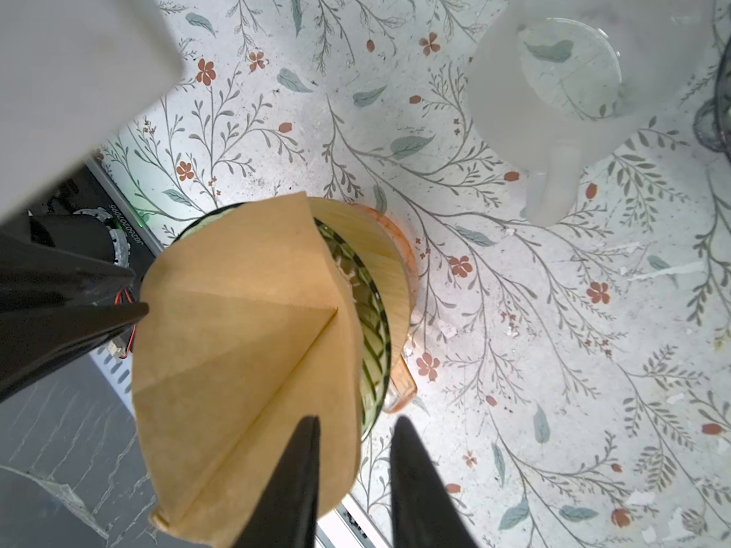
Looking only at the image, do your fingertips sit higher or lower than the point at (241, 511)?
higher
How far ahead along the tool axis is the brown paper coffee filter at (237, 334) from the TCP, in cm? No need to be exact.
5 centimetres
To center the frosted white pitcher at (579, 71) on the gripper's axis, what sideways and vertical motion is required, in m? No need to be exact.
0.15 metres to the right; 0.07 metres up
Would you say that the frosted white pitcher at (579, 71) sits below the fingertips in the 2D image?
no
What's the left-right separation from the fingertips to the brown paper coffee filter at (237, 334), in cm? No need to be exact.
4 centimetres to the left
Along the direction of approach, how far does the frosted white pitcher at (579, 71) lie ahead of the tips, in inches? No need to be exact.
7 inches
